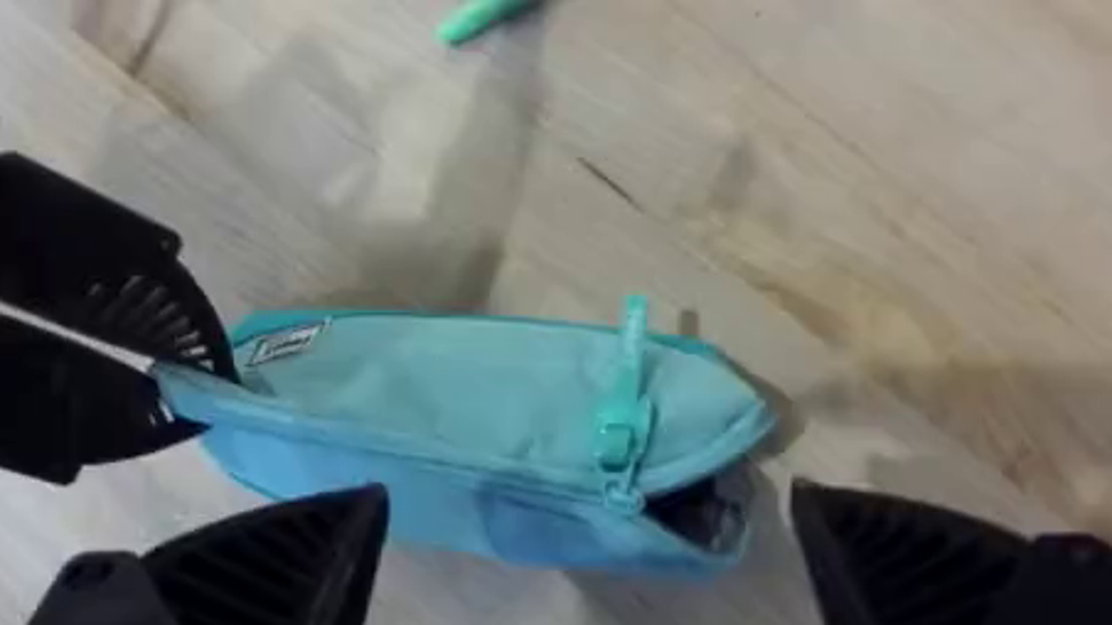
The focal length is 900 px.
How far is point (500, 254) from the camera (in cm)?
36.9
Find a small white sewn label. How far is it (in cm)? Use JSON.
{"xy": [286, 343], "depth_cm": 34.4}
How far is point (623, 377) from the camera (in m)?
0.293
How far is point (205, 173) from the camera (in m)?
0.402
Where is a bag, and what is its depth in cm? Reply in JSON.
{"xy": [554, 439], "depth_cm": 28.6}
